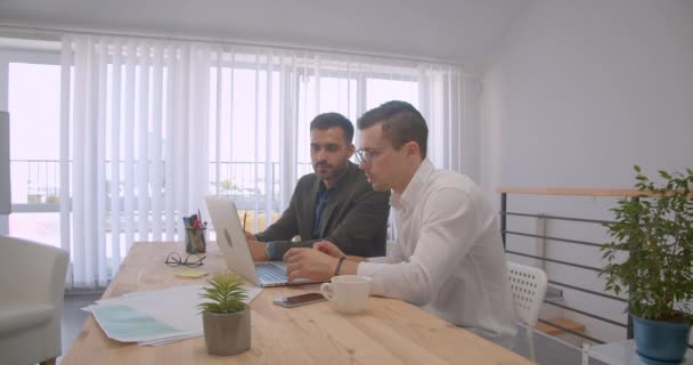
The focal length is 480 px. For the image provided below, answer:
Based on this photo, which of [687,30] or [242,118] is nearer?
[687,30]

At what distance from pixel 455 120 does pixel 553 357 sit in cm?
224

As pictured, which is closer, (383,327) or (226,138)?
(383,327)

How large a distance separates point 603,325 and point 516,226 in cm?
104

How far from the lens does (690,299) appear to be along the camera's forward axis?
5.82 feet

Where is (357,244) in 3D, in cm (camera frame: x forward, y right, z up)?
(179, 4, -23)

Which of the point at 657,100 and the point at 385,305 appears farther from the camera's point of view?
the point at 657,100

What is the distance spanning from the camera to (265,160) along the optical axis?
152 inches

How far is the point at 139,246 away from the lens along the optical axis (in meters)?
1.97

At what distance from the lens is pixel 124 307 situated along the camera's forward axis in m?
1.08

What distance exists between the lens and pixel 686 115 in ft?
9.51

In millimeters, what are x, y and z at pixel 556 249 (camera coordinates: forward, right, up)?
(3740, 1634, -518)

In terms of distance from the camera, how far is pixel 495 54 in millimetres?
4387

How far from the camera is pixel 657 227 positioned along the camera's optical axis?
1798 mm

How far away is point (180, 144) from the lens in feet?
12.0

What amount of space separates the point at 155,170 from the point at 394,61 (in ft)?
7.15

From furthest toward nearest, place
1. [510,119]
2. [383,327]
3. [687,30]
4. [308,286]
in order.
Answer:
[510,119]
[687,30]
[308,286]
[383,327]

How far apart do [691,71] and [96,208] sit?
13.3ft

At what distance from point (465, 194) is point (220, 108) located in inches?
113

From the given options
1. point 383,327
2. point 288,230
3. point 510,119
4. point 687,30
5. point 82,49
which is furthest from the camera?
point 510,119

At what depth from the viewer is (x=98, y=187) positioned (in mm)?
3553

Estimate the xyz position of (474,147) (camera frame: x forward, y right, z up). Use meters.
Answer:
(4.54, 1.21, 0.33)

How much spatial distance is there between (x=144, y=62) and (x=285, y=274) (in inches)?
110
